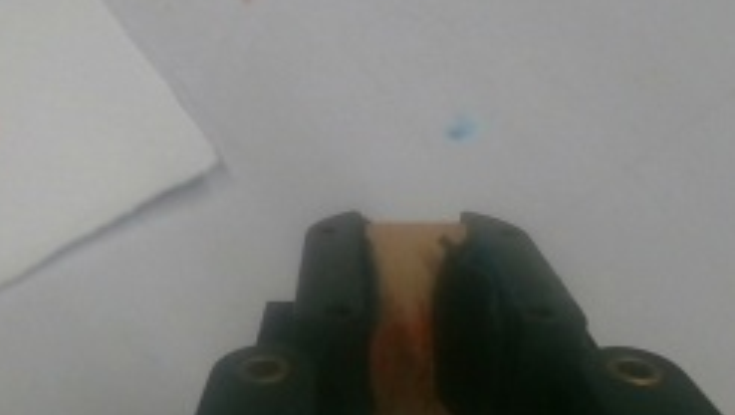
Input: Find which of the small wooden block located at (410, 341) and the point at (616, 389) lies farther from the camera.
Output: the small wooden block located at (410, 341)
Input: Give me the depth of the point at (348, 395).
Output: 7.8 cm
